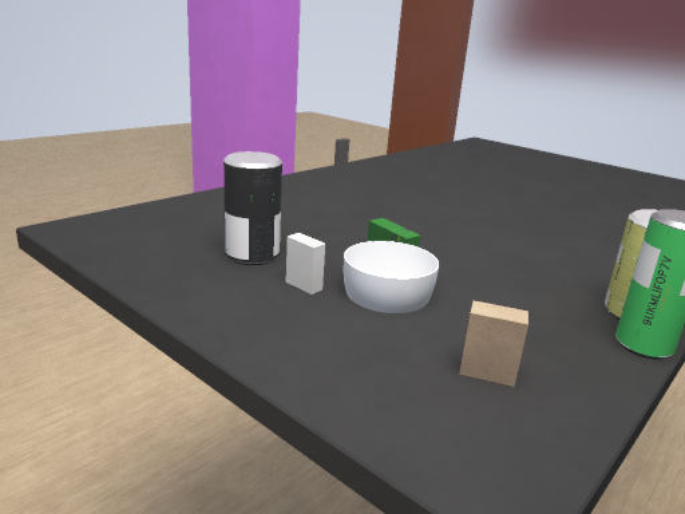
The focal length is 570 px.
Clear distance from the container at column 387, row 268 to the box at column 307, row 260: 21 millimetres
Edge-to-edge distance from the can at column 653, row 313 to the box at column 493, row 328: 129 millimetres
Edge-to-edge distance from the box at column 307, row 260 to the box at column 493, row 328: 179 millimetres
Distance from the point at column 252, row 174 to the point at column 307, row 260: 115 millimetres
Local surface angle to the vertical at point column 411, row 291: 4 degrees
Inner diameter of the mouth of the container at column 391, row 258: 99 millimetres
